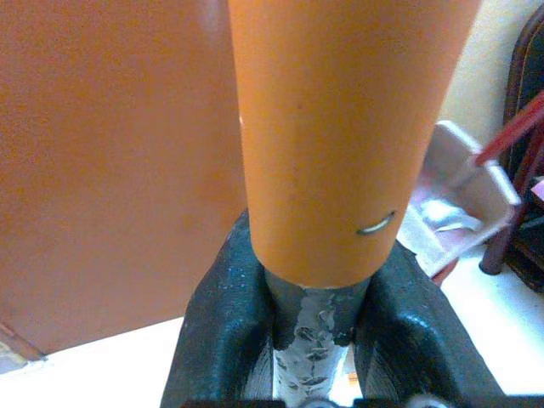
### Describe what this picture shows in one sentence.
A smooth, rounded orange object fills the middle of the view just above the dark gripper, with a brown panel on the left and a pale bin with things in it on the right, over a bright white floor.

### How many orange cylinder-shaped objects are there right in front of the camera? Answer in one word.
One

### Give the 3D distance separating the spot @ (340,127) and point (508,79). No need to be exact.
0.80 m

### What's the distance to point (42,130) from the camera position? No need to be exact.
0.57 m

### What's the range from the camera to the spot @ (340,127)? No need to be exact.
0.05 m

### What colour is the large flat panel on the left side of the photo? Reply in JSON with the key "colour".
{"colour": "brown"}

